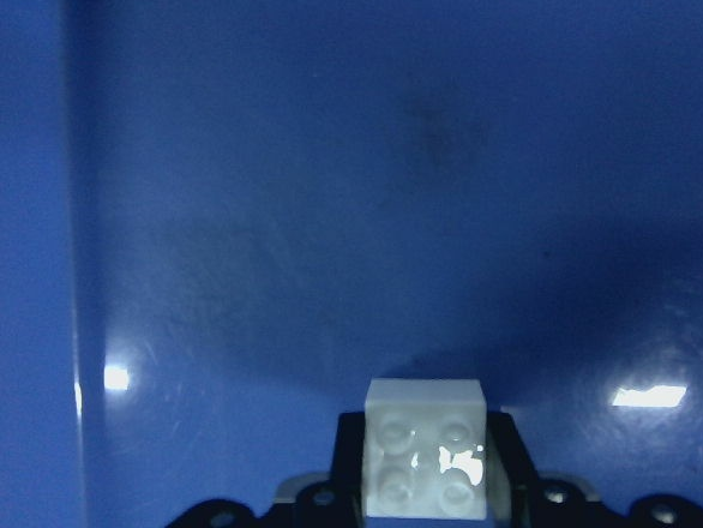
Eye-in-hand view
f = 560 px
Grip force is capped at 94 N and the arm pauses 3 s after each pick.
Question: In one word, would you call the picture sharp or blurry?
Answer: Blurry

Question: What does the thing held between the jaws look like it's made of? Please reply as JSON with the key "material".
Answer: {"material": "plastic"}

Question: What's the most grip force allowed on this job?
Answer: 94 N

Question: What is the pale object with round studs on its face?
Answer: A toy building brick

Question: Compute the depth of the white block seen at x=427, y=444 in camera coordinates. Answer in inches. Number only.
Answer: 5.7

